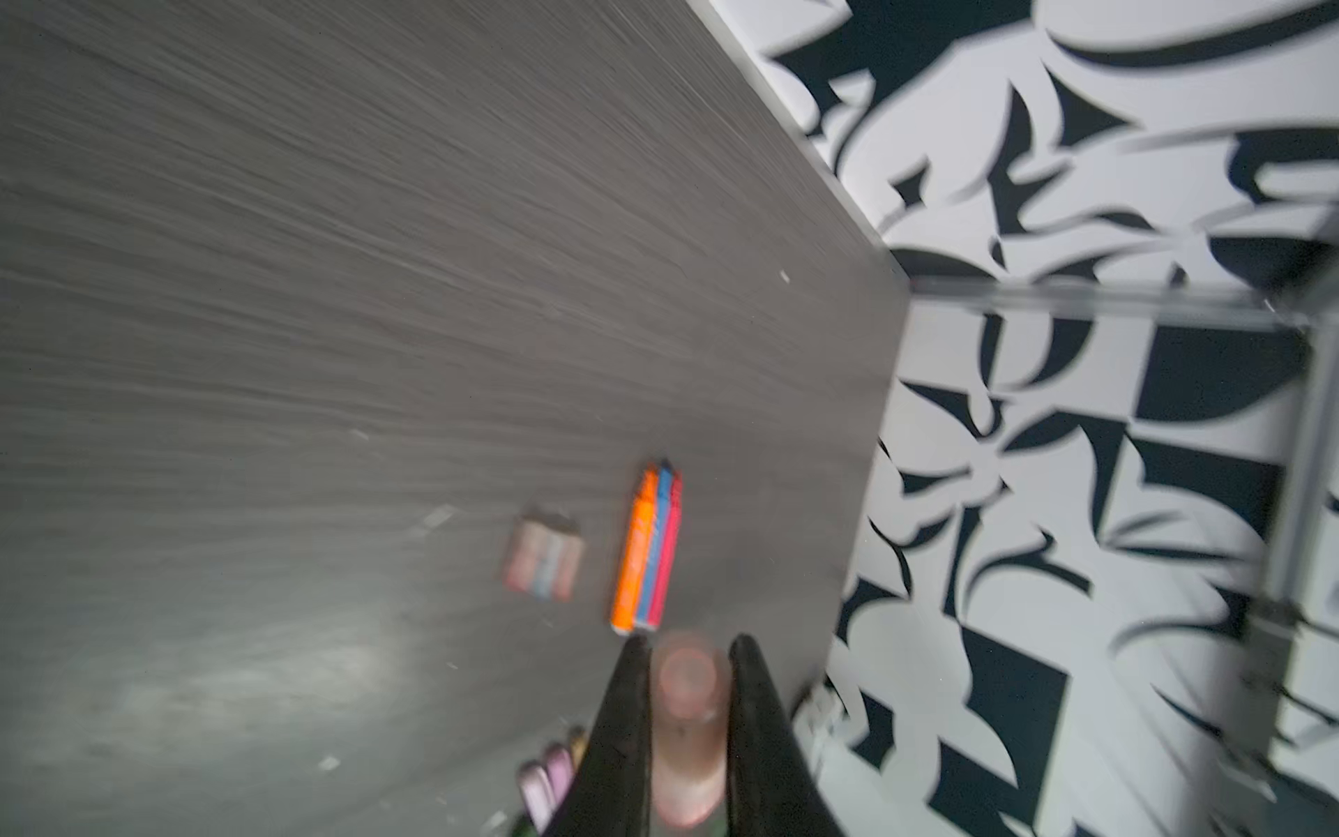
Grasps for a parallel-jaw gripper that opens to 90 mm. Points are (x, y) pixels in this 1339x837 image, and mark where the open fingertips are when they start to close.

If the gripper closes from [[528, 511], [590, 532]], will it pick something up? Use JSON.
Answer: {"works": false, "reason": "slips"}

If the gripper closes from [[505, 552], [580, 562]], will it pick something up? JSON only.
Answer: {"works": true}

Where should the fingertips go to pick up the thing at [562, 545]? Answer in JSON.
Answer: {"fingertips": [[513, 623], [573, 495]]}

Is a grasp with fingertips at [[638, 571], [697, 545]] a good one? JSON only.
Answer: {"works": false, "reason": "finger_hits_object"}

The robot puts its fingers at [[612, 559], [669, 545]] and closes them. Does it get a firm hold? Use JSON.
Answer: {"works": true}

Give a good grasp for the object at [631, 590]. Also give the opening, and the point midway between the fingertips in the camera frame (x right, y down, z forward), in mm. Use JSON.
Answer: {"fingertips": [[604, 558], [676, 548]], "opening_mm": 81, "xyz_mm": [-34, 114, 373]}

